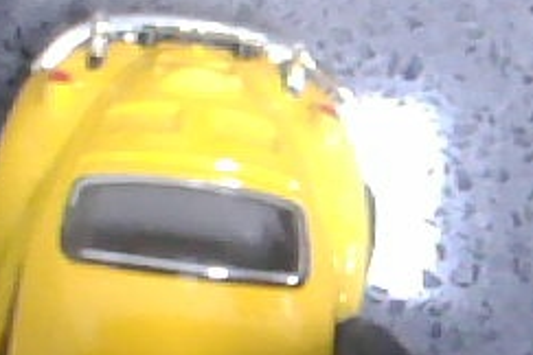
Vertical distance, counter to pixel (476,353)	0.000 m
